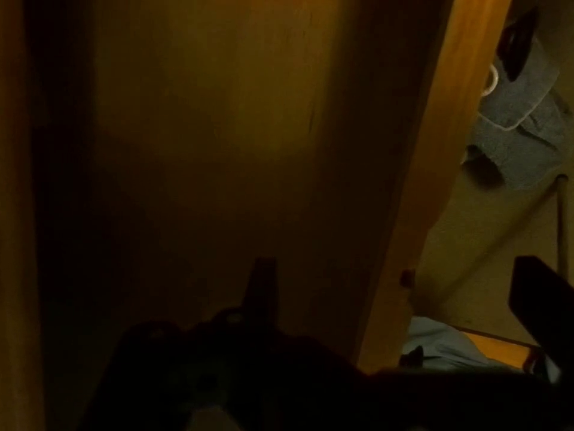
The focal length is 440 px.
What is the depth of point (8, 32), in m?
0.14
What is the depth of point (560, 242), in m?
0.63
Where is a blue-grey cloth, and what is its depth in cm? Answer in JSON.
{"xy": [520, 130], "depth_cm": 61.9}
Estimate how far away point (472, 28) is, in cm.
12.0
